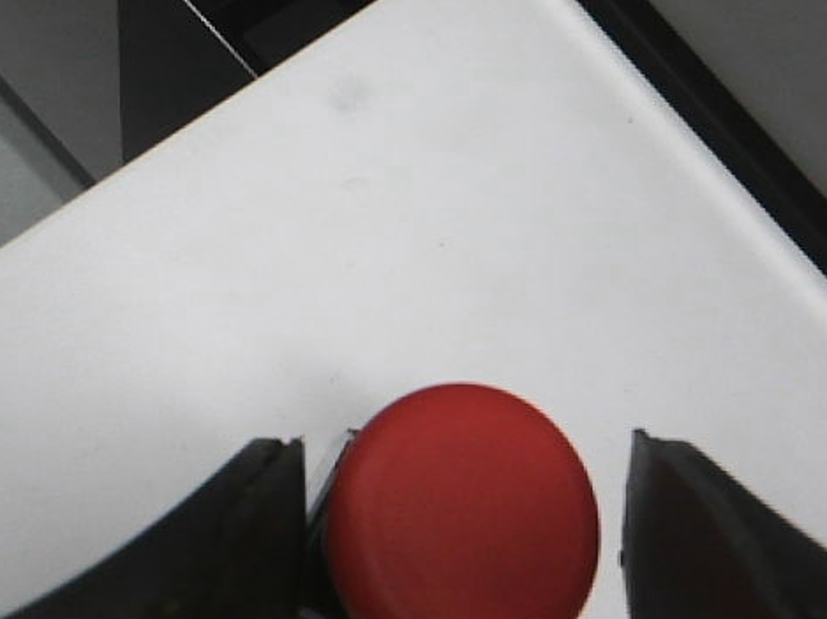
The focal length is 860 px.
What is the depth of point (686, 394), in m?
0.223
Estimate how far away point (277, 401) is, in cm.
18.7
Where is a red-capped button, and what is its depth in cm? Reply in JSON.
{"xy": [462, 512], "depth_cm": 11.6}
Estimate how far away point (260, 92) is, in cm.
20.6
